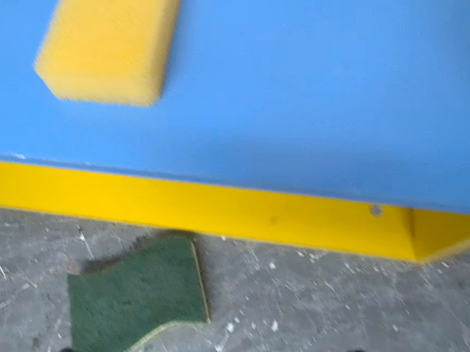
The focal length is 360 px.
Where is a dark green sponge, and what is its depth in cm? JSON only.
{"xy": [147, 293], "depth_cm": 29.8}
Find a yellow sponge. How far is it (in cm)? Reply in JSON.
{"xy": [107, 40], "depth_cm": 21.7}
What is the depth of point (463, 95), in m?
0.207
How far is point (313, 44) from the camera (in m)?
0.231
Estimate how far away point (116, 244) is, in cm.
34.1
